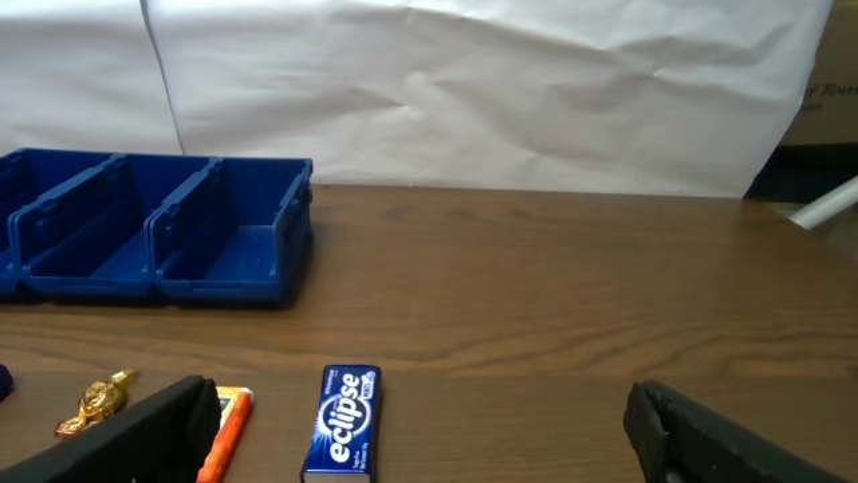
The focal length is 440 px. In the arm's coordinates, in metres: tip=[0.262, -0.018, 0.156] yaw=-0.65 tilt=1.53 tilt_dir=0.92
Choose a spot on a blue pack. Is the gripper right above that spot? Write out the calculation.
Blue pack: at (341, 455)
Going straight down, the gripper lands: below the image
Gap right in the image ~ -0.042 m
Gap up in the image ~ 0.075 m
Image right, in the arm's axes = (cos(yaw), sin(yaw)) = (cos(-0.65), sin(-0.65)) = (0.796, -0.605)
Image up, in the arm's axes = (-sin(yaw), cos(yaw)) = (0.605, 0.796)
Move = gap right * image right + gap up * image up = -0.042 * (0.796, -0.605) + 0.075 * (0.605, 0.796) = (0.012, 0.085) m
Goal = tip + move = (0.262, -0.018) + (0.012, 0.085) = (0.274, 0.067) m
Length of the move = sqrt(0.012**2 + 0.085**2) = 0.086 m
Lined up (within 0.02 m)? 0.086 >= 0.02, so no
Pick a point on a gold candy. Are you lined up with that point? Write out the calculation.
Gold candy: at (105, 395)
Going straight down, the gripper lands: below the image
Gap right in the image ~ -0.200 m
Gap up in the image ~ 0.114 m
Image right, in the arm's axes = (cos(yaw), sin(yaw)) = (cos(-0.65), sin(-0.65)) = (0.796, -0.605)
Image up, in the arm's axes = (-sin(yaw), cos(yaw)) = (0.605, 0.796)
Move = gap right * image right + gap up * image up = -0.200 * (0.796, -0.605) + 0.114 * (0.605, 0.796) = (-0.090, 0.212) m
Goal = tip + move = (0.262, -0.018) + (-0.090, 0.212) = (0.172, 0.194) m
Length of the move = sqrt((-0.090)**2 + 0.212**2) = 0.230 m
Lined up (within 0.02 m)? 0.230 >= 0.02, so no
